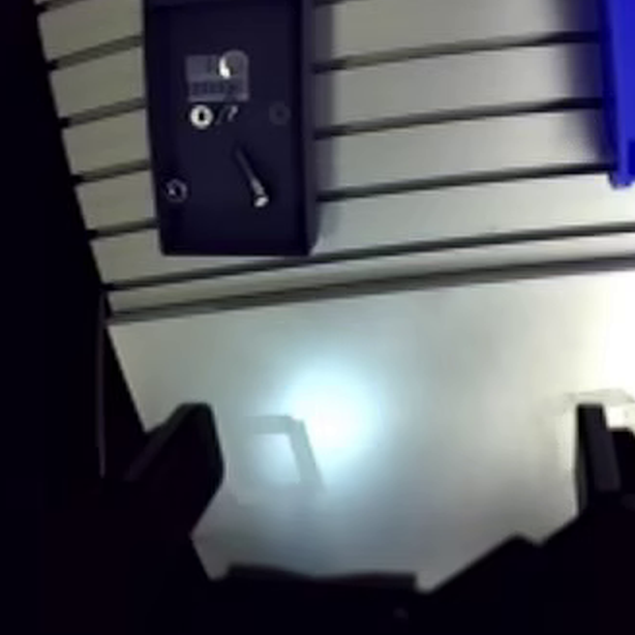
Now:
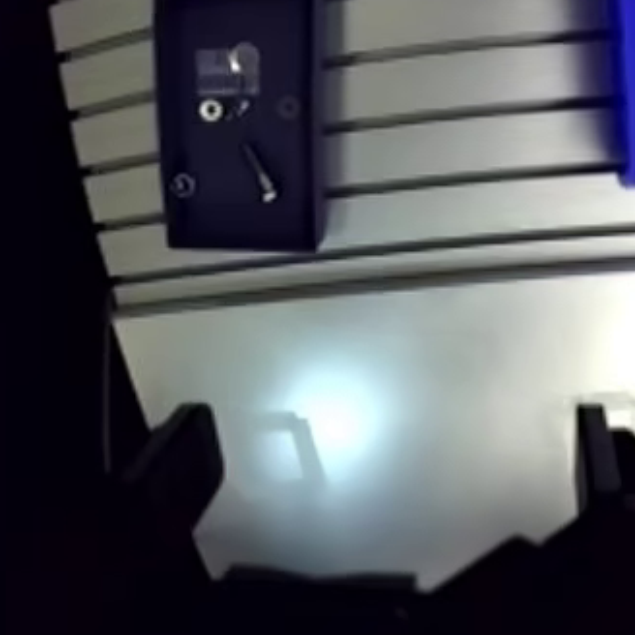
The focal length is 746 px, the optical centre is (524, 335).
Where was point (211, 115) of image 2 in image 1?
[202, 121]
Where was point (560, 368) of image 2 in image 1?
[554, 367]
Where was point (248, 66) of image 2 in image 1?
[238, 72]
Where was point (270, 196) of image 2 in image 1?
[262, 201]
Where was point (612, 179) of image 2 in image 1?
[603, 179]
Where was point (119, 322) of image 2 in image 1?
[113, 327]
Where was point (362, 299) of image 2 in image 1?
[356, 302]
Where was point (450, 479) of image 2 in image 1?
[445, 478]
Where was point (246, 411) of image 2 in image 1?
[242, 414]
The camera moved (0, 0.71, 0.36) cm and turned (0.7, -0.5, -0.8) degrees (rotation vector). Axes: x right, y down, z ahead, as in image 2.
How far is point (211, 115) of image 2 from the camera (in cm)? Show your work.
In image 1: (202, 121)
Lens distortion: too large to triangulate
Depth by eye ≈ 50.7 cm
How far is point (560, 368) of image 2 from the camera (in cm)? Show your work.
In image 1: (554, 367)
Lens distortion: small
With the camera's turn undone = (554, 367) rotated by (-0.7, 0.5, 0.8) degrees = (560, 377)
Parallax in y = 377 - 368 = 9 px, too small to triangulate
Depth by eye ≈ 60.6 cm
